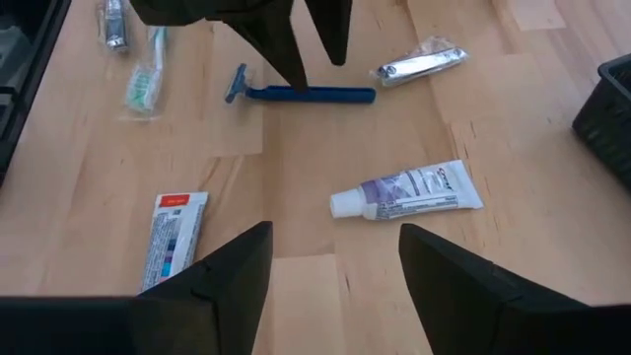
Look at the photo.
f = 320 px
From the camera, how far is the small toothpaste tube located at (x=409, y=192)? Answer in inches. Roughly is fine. 8
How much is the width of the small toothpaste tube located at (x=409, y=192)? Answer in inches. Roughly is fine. 1
